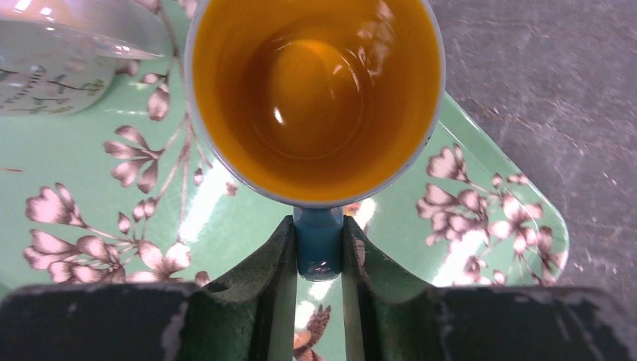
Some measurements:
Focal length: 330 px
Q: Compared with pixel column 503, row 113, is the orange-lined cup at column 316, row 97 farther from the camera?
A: Nope
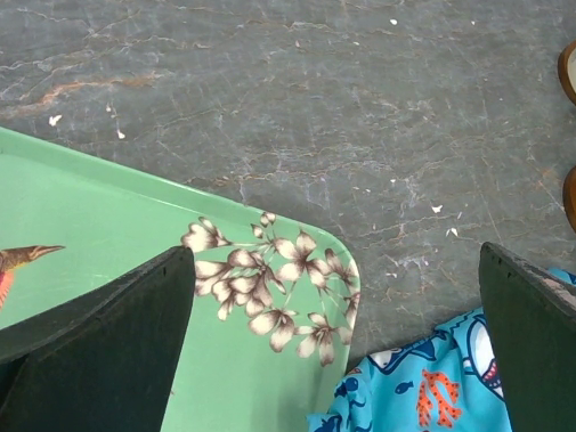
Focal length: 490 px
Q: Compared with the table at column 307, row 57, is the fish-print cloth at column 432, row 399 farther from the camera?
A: Nope
